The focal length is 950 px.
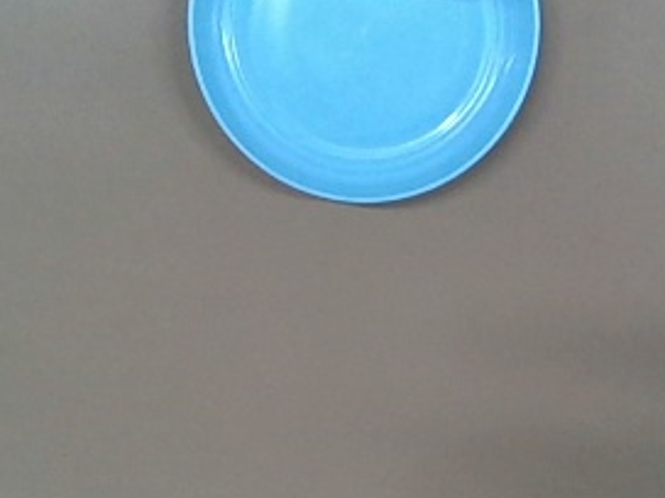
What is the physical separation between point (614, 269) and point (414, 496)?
0.650ft

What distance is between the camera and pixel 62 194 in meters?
0.592

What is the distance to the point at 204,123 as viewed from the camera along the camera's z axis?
22.75 inches

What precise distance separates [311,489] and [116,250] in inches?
7.88

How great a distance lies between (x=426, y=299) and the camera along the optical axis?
1.944ft

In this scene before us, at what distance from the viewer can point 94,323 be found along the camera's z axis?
1.994 ft

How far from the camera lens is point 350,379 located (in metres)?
0.607

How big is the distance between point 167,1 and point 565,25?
235mm

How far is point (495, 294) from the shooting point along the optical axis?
1.935 ft

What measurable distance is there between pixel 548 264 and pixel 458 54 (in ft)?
0.464

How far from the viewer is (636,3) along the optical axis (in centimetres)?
54.9

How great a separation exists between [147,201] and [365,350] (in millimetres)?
164

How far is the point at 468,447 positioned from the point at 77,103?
32.7 cm

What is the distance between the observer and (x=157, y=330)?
607 millimetres

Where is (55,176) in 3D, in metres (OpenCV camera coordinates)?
(-0.169, -0.044, 0.590)

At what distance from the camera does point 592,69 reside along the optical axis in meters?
0.558

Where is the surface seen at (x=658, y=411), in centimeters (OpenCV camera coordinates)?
(21.2, 10.6, 60.0)

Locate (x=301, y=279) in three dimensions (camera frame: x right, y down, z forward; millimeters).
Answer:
(-18, 19, 594)
